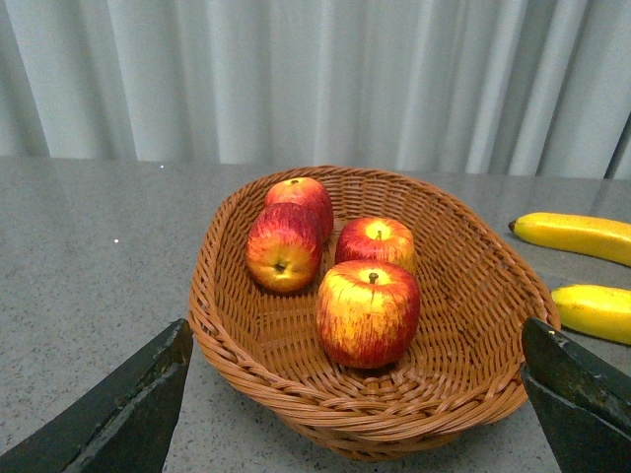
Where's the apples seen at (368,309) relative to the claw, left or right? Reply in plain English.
Right, no doubt.
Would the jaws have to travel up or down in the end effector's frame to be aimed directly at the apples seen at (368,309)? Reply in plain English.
Go down.
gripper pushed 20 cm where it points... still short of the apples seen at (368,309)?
nope
